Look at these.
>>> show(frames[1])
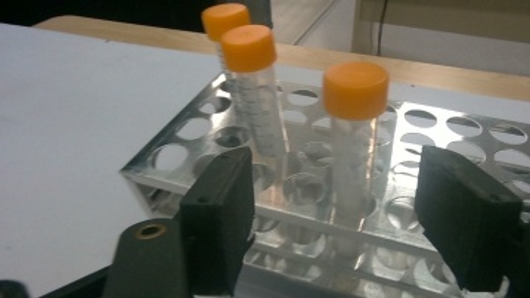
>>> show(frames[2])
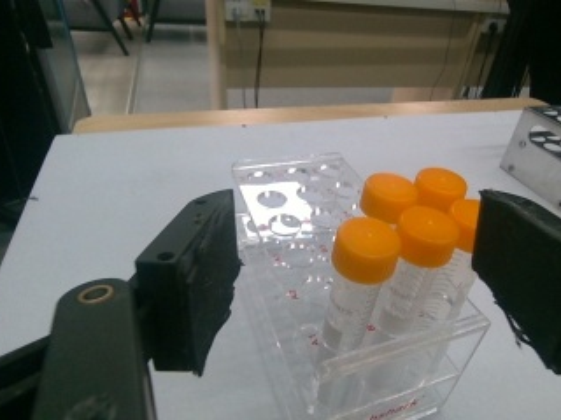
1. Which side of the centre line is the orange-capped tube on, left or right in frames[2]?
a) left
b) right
b
